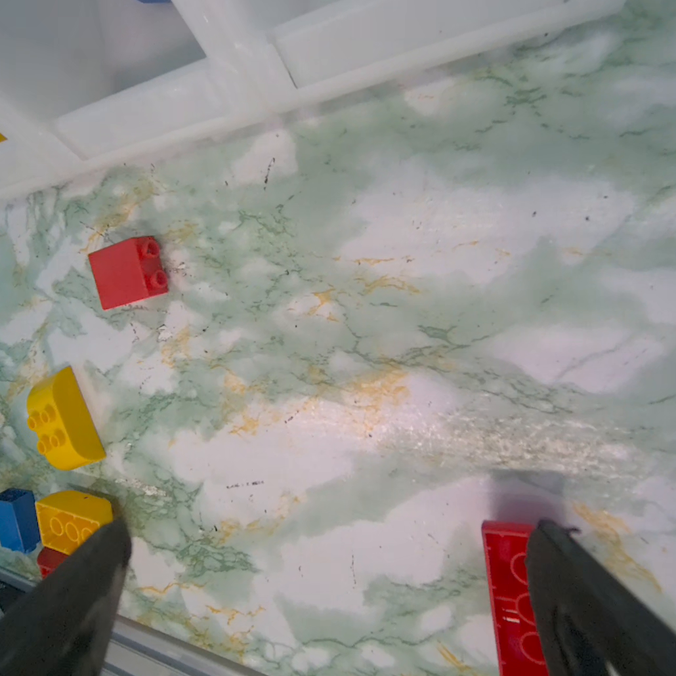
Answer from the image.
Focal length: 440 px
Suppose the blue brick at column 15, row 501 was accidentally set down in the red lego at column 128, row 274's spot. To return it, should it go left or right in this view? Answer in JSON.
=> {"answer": "left"}
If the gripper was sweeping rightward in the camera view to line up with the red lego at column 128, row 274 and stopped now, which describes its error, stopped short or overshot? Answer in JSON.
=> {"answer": "overshot"}
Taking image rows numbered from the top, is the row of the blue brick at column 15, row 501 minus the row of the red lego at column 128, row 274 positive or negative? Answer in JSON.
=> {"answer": "positive"}
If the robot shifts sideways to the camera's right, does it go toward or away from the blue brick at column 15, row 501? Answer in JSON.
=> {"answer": "away from"}
